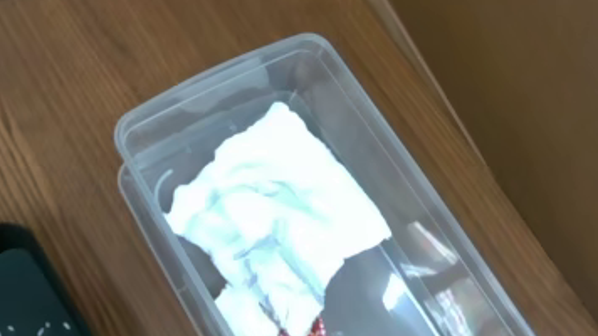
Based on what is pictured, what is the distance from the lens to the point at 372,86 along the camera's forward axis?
557 mm

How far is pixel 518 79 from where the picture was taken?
1.679ft

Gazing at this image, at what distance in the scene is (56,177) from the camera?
1.441 feet

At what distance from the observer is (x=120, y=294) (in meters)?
0.420

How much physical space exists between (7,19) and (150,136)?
0.584ft

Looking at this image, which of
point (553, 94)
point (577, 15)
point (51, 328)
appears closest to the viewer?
point (51, 328)

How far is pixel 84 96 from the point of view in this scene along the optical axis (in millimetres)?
471

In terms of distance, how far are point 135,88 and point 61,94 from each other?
0.064m

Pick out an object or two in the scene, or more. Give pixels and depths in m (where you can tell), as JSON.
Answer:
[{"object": "napkin", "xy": [267, 209], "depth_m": 0.444}, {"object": "clear tub", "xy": [462, 284]}]

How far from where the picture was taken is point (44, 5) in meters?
0.492

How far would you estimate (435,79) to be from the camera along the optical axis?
60.8cm

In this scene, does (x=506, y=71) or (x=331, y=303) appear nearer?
(x=331, y=303)

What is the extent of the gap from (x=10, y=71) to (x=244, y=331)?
0.300 m

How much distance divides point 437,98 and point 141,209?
327mm

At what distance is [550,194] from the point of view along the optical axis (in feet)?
1.740

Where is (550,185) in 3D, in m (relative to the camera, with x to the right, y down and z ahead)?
(0.235, 0.017, 0.527)

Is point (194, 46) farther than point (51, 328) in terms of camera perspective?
Yes

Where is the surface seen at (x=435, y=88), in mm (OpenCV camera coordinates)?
(145, -84, 601)
